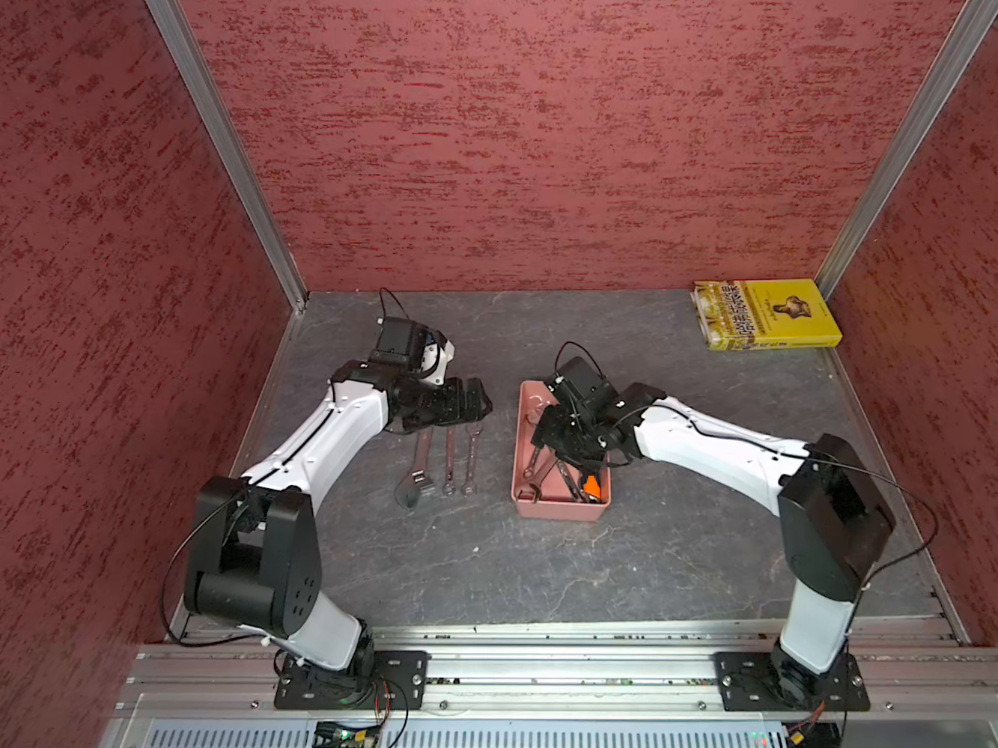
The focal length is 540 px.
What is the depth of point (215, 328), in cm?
95.1
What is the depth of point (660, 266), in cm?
121.3
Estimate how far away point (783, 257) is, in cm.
119.3
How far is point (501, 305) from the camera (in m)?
1.22
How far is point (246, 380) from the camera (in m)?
1.06
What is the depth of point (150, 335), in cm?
79.1
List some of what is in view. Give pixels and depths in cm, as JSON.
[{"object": "small open end wrench", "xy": [470, 488], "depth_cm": 94.0}]
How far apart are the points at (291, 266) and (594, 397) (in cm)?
81.7
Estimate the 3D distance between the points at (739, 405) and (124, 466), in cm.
101.6
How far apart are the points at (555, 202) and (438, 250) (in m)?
0.28
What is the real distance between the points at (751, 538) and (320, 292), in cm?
102.3
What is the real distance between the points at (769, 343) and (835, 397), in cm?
16.6
